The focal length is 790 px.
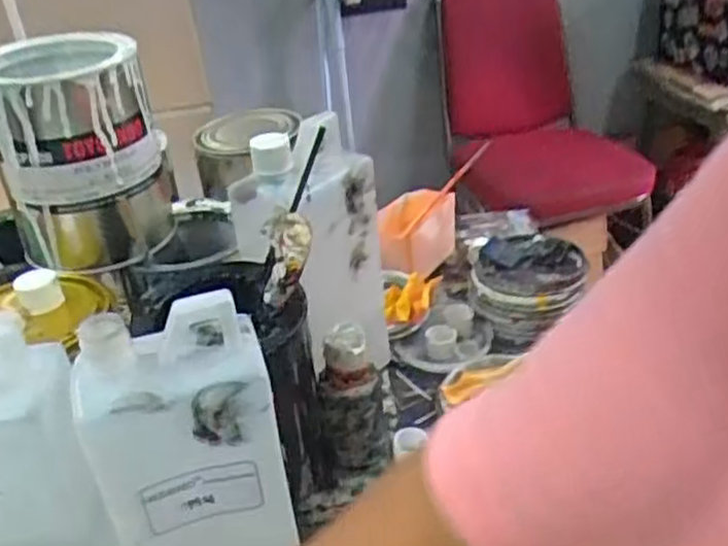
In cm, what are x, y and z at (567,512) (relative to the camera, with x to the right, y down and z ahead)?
(7.7, 9.1, 29.7)

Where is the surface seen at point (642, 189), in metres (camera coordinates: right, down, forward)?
(0.613, -0.185, 1.718)

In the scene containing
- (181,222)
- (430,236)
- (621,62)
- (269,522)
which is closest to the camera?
(269,522)

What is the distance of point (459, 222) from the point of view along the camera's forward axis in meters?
0.884

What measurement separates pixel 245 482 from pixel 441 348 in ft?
0.984

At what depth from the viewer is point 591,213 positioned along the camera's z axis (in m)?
1.858

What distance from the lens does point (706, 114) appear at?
191.7cm

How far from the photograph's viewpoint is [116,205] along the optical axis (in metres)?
0.531

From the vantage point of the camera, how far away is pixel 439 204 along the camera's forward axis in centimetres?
82.6

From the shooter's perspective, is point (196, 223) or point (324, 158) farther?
point (196, 223)

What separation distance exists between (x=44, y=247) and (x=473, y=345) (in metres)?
0.354

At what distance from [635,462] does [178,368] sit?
22.3cm

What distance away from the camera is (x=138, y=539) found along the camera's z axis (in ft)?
1.387

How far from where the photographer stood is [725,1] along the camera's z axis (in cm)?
180.7

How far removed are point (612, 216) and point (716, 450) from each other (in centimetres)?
171.9

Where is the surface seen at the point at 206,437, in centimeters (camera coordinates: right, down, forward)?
(-8.0, 8.3, 40.1)

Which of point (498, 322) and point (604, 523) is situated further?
point (498, 322)

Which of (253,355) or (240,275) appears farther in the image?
(240,275)

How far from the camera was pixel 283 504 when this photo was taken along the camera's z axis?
438 millimetres

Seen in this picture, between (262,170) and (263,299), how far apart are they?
3.35 inches

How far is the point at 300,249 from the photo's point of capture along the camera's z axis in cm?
47.8

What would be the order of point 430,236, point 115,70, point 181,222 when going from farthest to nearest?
point 430,236 > point 181,222 > point 115,70

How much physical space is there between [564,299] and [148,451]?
420mm
